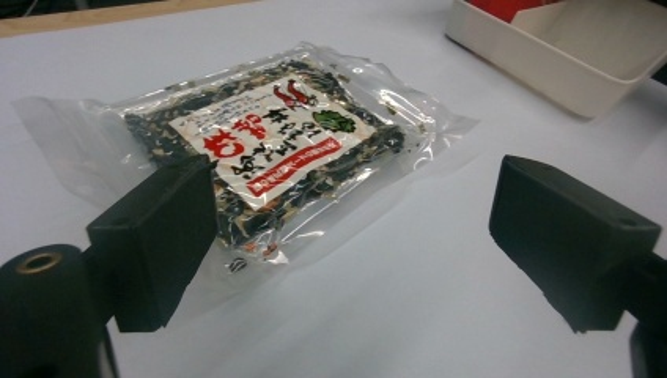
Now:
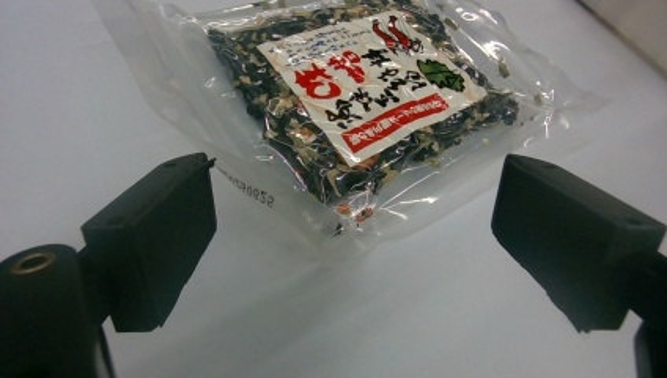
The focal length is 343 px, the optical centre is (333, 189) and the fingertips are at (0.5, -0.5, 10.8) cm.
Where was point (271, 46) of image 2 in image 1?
[181, 120]
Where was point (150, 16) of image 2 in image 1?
[69, 111]
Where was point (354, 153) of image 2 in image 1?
[258, 198]
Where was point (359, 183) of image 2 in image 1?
[264, 223]
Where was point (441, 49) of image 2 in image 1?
[335, 100]
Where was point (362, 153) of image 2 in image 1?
[265, 197]
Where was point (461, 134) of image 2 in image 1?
[355, 167]
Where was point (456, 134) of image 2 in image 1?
[350, 168]
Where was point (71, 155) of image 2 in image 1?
out of view
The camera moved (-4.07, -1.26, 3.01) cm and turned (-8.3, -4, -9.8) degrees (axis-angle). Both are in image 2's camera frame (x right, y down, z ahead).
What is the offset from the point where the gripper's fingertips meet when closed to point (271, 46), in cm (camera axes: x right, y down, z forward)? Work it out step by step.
In image 1: (181, 120)
Lens distortion: small
Without the rotation = (181, 120) rotated by (8.3, 4, 9.8) degrees = (221, 45)
Parallax in x = 221 - 271 = -50 px
Pixels from centre = 221 - 333 = -112 px
Depth = (focal length * move right - pixels from centre * move ahead) / parallax = (343 * (-4.07) - (-112) * 3.01) / (-50) = (-1396.01 - (-337.12)) / (-50) = -1058.89 / (-50) = 21.2 cm
Right of the camera = (x - centre x) * depth / focal length = (271 - 333) * 21.2 / 343 = -3.8 cm
Down from the camera = (y - centre y) * depth / focal length = (46 - 189) * 21.2 / 343 = -8.8 cm
From the fingertips = (right, down, depth) - fingertips = (-3.8, -8.8, 21.2) - (0.5, -0.5, 10.8) = (-4.3, -8.3, 10.4) cm
Between the fingers? no
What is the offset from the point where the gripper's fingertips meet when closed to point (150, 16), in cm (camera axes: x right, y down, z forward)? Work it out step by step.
In image 1: (69, 111)
Lens distortion: small
Without the rotation = (69, 111) rotated by (8.3, 4, 9.8) degrees = (114, 19)
Parallax in x = 114 - 150 = -36 px
Pixels from centre = 114 - 333 = -219 px
Depth = (focal length * move right - pixels from centre * move ahead) / parallax = (343 * (-4.07) - (-219) * 3.01) / (-36) = (-1396.01 - (-659.19)) / (-36) = -736.82 / (-36) = 20.5 cm
Right of the camera ~ -11.0 cm
Down from the camera ~ -10.4 cm
From the fingertips = (right, down, depth) - fingertips = (-11.0, -10.4, 20.5) - (0.5, -0.5, 10.8) = (-11.5, -9.9, 9.7) cm
Between the fingers? no
